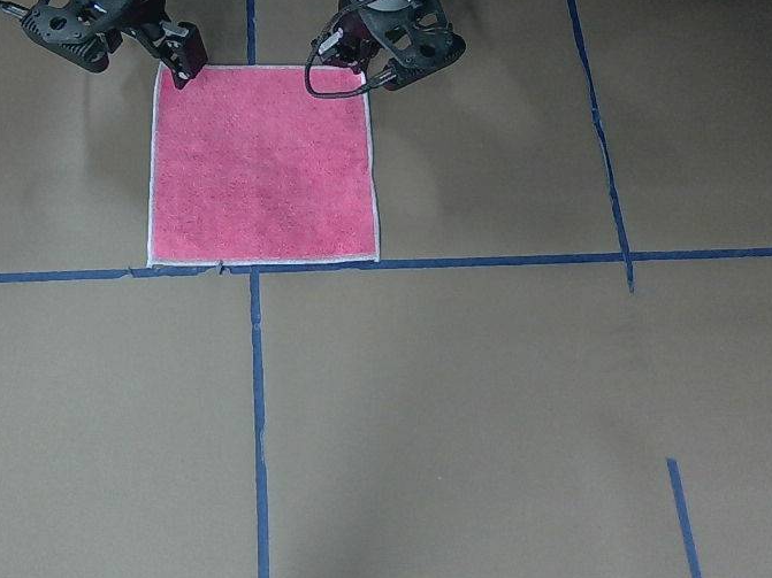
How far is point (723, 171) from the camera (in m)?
0.908
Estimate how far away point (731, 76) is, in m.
0.960
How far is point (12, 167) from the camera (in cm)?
87.0
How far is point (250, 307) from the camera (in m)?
0.816
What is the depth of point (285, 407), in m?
0.778
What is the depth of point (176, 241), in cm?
83.6
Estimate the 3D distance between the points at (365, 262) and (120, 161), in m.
0.290
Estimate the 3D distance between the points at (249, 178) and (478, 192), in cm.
25.3
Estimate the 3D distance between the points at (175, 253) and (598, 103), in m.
0.515
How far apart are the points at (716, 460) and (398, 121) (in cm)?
46.9
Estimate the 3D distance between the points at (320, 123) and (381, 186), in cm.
10.1
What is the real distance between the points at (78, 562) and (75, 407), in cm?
13.6
